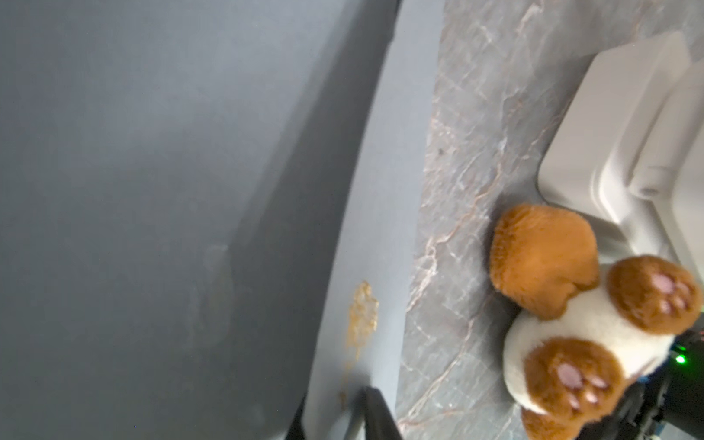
Quick one: depth of point (647, 130)? Measure in cm.
approximately 11.4 cm
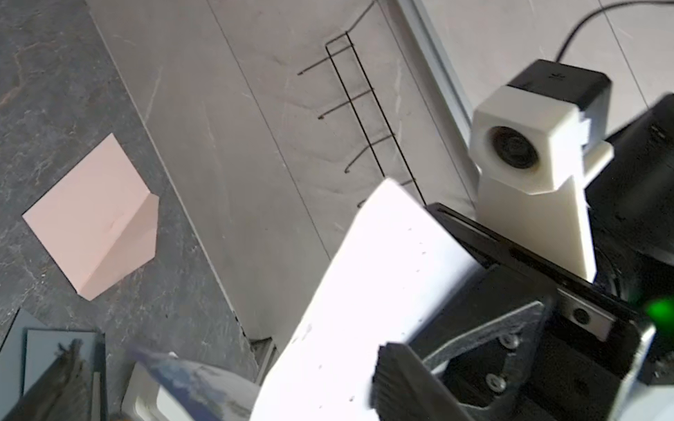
Quick one: depth of point (574, 224)? Measure in cm.
approximately 21.2 cm
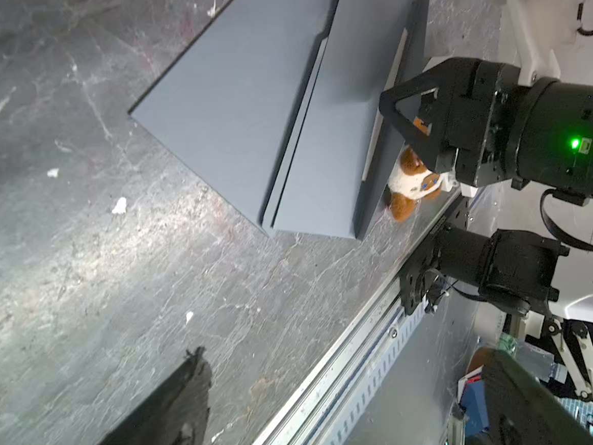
Quick one: depth of point (468, 322)? Measure in cm.
approximately 69.0 cm
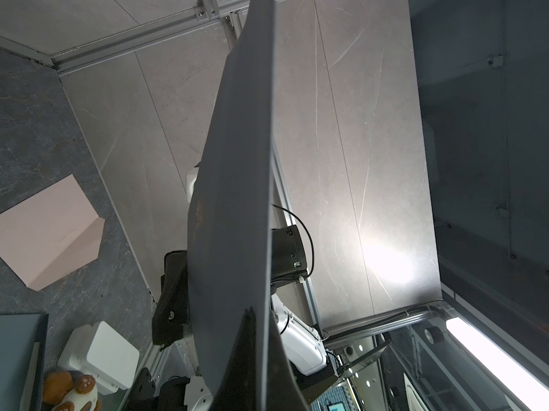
Quick one: depth of point (271, 45)? Measure in cm.
approximately 8.0 cm
